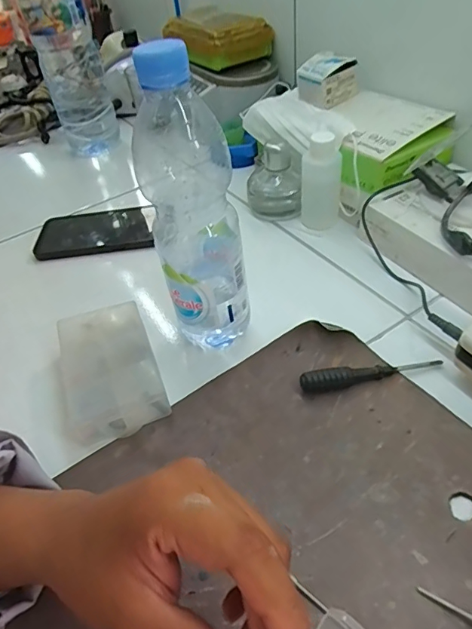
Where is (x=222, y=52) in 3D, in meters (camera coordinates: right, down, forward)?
(-0.019, -0.375, 0.654)

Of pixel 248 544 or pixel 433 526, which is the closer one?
pixel 248 544

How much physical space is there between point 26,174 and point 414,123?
2.227 feet

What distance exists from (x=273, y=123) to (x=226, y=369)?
339 millimetres

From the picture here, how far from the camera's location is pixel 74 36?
0.607m

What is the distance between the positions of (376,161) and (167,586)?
42.9 cm

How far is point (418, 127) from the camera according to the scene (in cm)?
48.3

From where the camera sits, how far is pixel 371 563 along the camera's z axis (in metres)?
0.278

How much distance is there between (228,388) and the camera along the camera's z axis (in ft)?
1.251

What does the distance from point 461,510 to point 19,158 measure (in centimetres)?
84.8

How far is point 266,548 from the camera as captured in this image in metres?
0.169

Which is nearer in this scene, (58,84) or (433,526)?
(433,526)

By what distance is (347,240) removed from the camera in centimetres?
51.6

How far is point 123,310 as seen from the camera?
0.413 meters

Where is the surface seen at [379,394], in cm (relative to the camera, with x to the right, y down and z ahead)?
(11.4, 6.3, 36.3)

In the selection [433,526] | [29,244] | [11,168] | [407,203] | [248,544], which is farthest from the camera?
[11,168]

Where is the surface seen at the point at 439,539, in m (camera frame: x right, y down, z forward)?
(0.126, 0.140, 0.283)

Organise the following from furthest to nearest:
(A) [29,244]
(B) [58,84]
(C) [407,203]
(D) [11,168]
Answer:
(D) [11,168]
(B) [58,84]
(A) [29,244]
(C) [407,203]

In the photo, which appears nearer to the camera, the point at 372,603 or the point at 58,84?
the point at 372,603

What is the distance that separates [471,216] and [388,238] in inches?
3.05

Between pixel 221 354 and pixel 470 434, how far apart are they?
20.6 cm

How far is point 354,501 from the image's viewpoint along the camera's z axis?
1.002ft

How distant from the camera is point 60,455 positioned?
0.357 meters
